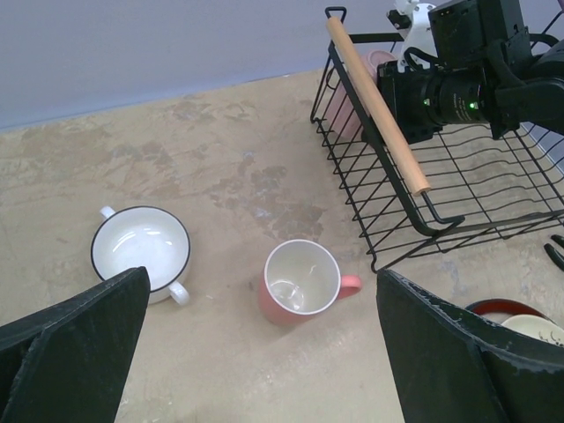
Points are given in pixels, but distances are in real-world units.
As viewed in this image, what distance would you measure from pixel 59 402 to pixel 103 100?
1.856ft

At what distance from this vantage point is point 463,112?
0.377m

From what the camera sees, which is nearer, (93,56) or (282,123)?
(93,56)

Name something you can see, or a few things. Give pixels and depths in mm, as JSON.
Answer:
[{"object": "salmon mug", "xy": [302, 280], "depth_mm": 464}]

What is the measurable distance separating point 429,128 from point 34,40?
0.490 meters

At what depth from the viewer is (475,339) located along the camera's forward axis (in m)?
0.079

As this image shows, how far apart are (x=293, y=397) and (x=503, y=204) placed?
1.539 feet

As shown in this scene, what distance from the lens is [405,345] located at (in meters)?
0.113

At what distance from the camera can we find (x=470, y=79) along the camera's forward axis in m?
0.365

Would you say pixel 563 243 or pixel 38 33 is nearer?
pixel 38 33

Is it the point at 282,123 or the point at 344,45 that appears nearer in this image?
the point at 344,45

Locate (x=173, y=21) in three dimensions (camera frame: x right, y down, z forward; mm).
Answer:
(-148, -258, 513)

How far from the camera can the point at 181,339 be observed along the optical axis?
0.438 m

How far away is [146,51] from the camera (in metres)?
0.533

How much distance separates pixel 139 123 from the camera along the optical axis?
56.9cm

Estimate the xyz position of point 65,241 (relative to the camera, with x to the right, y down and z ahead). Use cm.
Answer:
(-26.7, 3.7, 46.3)

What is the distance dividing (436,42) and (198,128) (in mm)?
359

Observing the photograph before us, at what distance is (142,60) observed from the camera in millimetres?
542
